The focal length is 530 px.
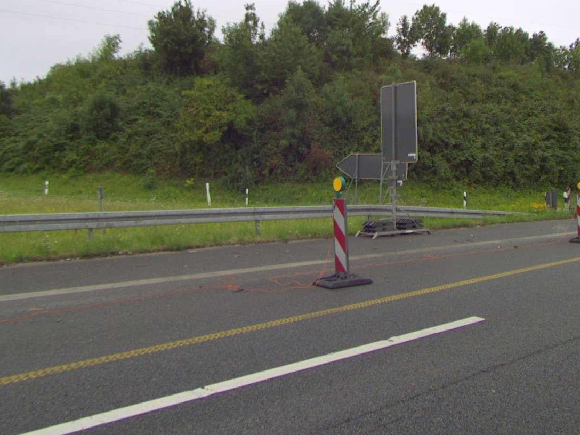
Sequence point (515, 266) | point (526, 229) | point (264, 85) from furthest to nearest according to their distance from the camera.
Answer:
1. point (264, 85)
2. point (526, 229)
3. point (515, 266)

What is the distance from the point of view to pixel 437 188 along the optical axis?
33419 mm

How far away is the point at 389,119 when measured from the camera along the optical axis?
14151 mm

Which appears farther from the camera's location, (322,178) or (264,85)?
(264,85)

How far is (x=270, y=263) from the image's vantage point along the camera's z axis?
9.11 metres

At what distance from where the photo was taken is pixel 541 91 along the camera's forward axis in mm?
47168

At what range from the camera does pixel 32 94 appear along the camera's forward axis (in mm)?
45744

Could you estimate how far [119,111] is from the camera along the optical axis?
36620 millimetres

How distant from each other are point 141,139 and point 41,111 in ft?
38.9

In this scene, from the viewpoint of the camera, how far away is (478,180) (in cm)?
3479

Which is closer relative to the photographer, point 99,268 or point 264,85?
point 99,268

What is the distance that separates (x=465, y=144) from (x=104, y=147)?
2430cm

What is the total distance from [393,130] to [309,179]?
1937 cm

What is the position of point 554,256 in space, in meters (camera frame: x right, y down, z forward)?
(5.17, 0.72, 10.37)

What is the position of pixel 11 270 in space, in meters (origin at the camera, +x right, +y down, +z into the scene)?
(-4.30, 0.77, 8.29)

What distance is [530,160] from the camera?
120ft

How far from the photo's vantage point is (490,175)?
35.0m

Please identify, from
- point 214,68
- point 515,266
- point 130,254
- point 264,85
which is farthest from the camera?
point 214,68

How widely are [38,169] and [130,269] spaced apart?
1254 inches

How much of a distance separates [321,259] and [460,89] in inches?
1509

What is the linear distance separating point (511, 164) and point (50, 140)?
31.6 m

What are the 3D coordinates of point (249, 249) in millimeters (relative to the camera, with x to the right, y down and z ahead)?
(-822, 621, 10824)

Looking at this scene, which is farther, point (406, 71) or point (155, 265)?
point (406, 71)
